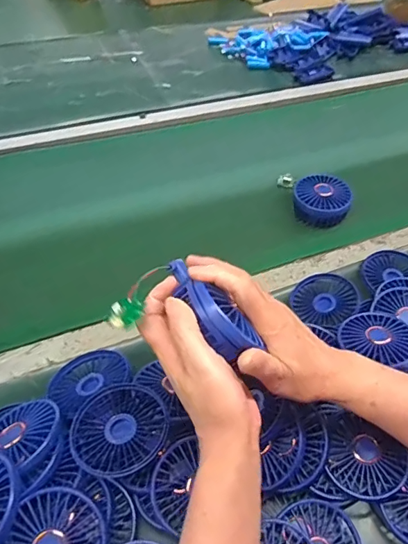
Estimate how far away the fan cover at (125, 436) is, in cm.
45.7
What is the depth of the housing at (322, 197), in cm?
73.4
